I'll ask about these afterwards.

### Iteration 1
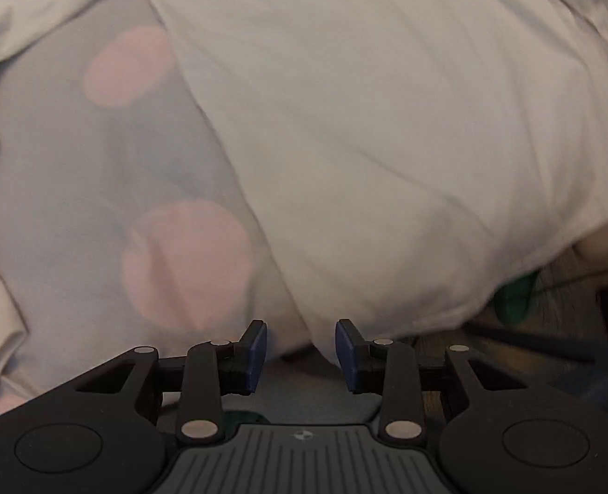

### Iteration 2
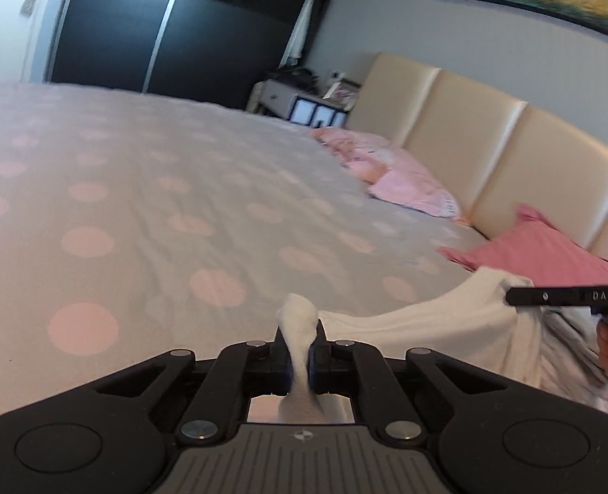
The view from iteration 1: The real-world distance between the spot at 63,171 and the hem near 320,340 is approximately 6.4 inches.
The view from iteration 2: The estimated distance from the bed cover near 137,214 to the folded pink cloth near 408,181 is 32.8 inches.
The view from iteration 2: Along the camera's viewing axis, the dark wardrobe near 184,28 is 64.8 inches out.
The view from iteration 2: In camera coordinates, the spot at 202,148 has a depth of 30.3 inches.
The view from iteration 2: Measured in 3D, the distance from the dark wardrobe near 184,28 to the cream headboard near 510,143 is 71.5 inches.
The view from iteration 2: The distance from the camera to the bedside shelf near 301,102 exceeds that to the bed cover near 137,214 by 42.3 inches.
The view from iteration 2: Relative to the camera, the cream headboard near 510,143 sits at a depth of 38.1 inches.
